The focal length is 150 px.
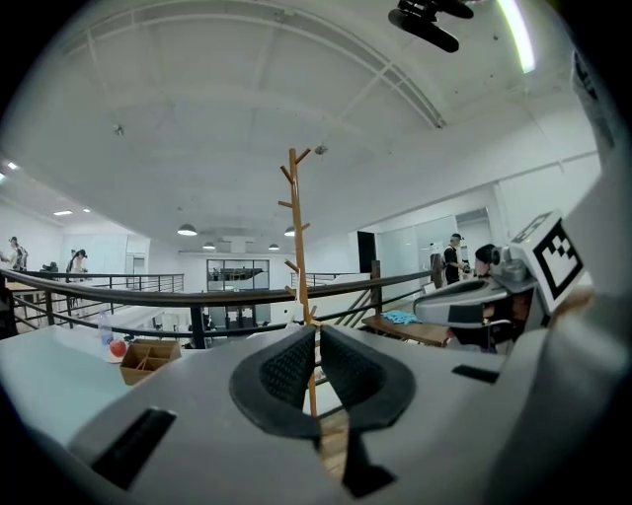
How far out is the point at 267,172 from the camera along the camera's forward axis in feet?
10.965

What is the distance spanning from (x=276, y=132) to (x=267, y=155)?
0.638 metres

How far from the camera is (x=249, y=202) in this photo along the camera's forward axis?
4492 mm

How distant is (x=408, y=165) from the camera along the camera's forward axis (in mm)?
2560

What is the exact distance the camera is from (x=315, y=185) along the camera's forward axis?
13.498ft

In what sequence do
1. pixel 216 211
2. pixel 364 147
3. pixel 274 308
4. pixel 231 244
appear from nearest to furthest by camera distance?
pixel 364 147 → pixel 216 211 → pixel 231 244 → pixel 274 308

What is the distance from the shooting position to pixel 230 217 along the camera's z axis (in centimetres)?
517.6

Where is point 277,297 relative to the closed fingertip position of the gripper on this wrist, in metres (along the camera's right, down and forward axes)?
(-0.234, 0.223, 0.771)

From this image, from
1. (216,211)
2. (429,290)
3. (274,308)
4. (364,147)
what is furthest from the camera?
(274,308)

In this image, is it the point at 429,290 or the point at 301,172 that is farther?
the point at 301,172

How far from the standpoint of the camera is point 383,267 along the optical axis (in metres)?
5.194

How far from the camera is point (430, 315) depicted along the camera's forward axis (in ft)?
0.426

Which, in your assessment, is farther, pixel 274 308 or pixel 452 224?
pixel 274 308

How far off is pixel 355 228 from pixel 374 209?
0.804 metres

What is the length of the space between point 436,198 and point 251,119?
3599mm

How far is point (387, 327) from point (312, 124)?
3.158 metres

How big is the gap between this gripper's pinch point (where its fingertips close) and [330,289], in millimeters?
974

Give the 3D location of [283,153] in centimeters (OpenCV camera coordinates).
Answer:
(-66.6, -214.9, 284.7)

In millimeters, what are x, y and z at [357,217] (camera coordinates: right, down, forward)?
(1180, -960, 3936)

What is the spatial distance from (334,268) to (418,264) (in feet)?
9.195

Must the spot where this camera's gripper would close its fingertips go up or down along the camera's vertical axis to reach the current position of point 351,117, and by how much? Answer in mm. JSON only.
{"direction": "up", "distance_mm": 2425}

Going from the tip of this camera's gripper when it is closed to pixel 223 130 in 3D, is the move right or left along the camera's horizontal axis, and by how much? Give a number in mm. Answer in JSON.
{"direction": "left", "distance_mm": 1674}

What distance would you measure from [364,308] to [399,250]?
4.319 metres

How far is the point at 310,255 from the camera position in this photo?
6447 millimetres

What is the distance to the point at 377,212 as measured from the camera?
11.150ft

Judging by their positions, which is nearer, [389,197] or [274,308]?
[389,197]

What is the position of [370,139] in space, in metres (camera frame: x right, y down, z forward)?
(1.154, -2.335, 2.540)
